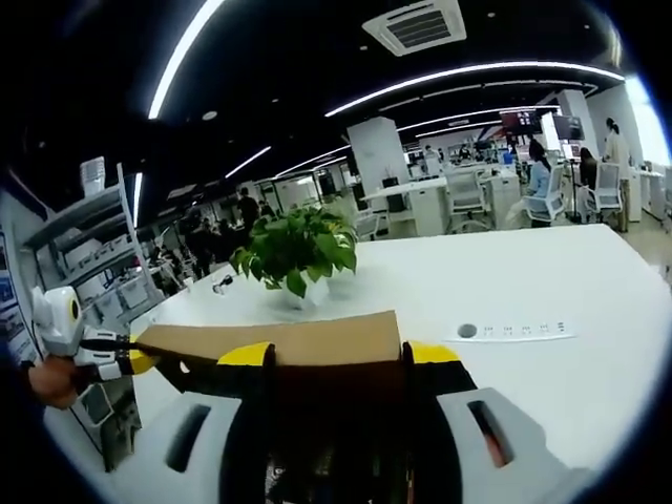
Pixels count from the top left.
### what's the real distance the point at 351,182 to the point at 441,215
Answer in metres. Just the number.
3.27

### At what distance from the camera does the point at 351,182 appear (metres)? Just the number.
5.60

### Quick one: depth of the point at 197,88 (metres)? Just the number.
1.87

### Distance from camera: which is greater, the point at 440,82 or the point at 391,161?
point at 391,161

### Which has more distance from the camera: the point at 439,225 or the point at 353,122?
point at 353,122

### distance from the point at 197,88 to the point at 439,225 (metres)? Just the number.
3.78

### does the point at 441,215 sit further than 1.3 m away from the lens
Yep

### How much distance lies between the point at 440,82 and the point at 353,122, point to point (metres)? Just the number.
2.58

